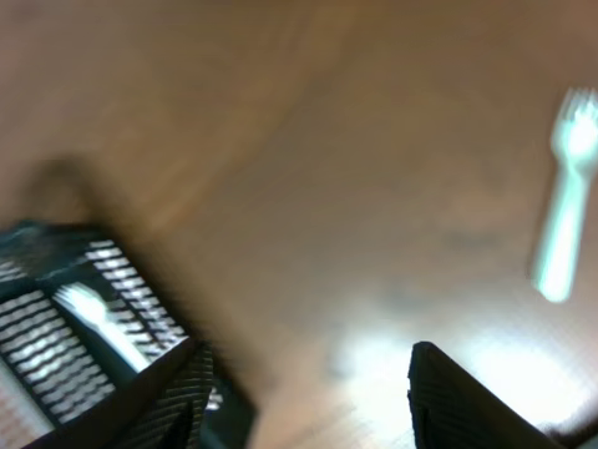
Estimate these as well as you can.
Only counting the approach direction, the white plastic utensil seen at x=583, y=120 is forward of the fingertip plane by 25 centimetres.
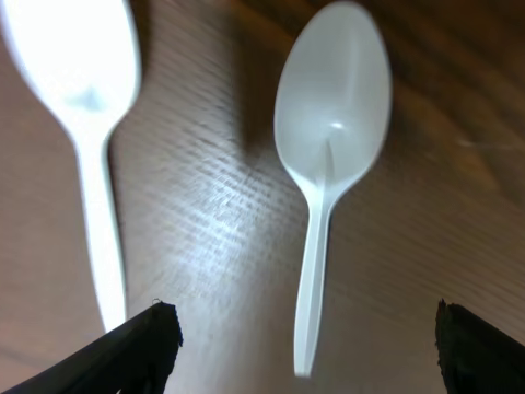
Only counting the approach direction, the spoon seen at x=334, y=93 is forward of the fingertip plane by 5 centimetres.
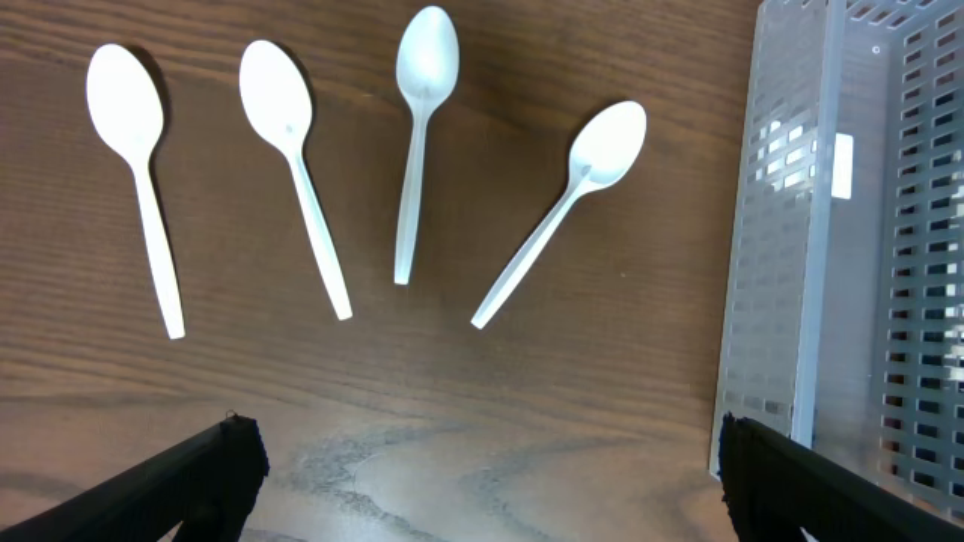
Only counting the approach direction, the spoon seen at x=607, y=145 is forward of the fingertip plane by 24 centimetres.
